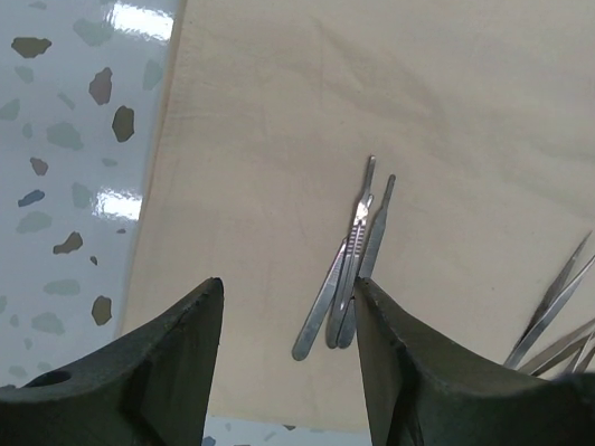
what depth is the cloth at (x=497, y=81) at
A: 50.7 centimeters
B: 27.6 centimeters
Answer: B
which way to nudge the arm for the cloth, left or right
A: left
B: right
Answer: B
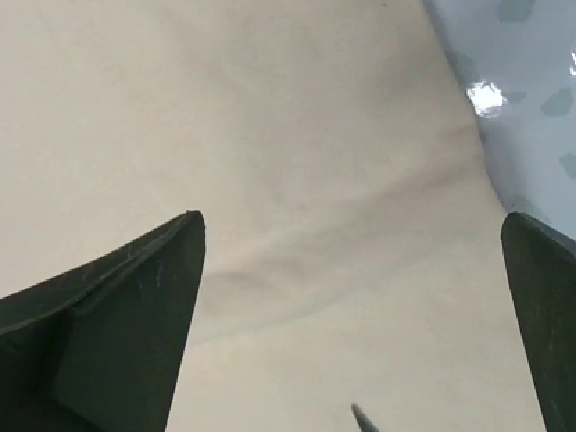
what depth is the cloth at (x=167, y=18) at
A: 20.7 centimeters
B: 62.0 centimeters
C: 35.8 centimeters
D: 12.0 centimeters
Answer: A
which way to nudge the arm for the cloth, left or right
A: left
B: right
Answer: A
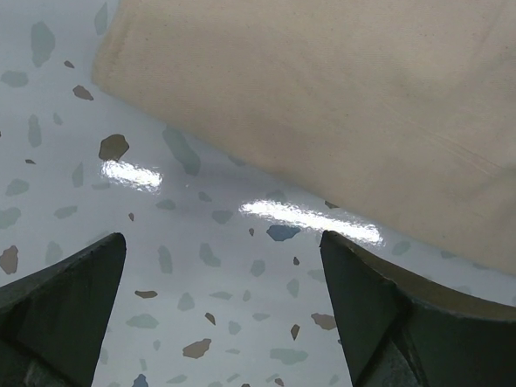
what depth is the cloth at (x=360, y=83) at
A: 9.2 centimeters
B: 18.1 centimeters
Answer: B
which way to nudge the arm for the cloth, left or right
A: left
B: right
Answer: B
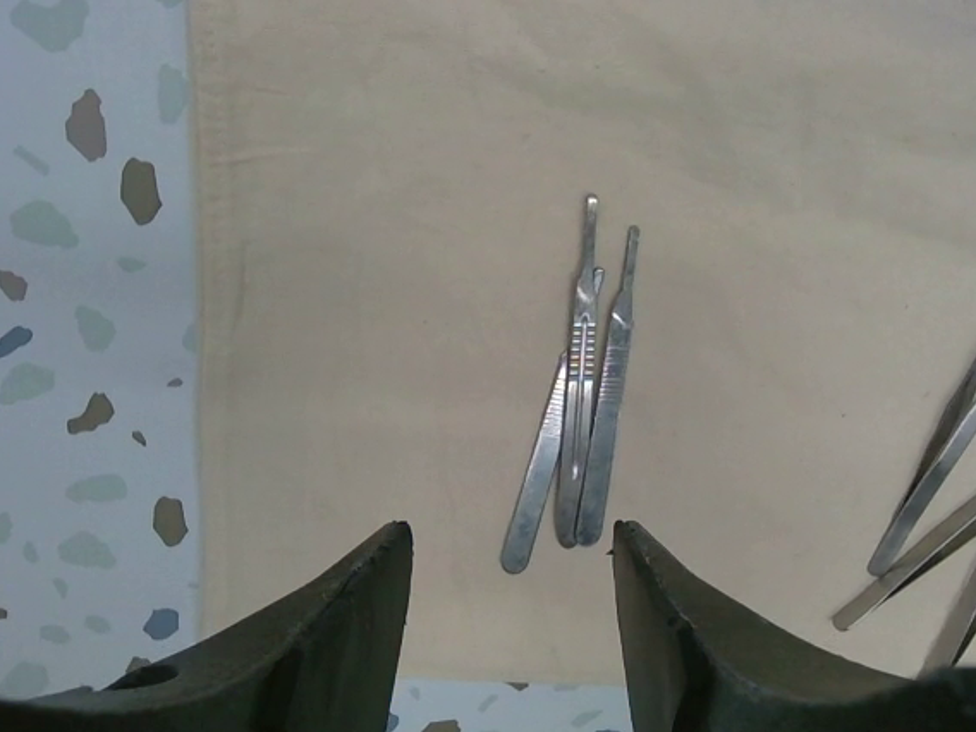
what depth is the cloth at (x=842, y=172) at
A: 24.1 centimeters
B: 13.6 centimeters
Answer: A
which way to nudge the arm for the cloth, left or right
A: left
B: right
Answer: B
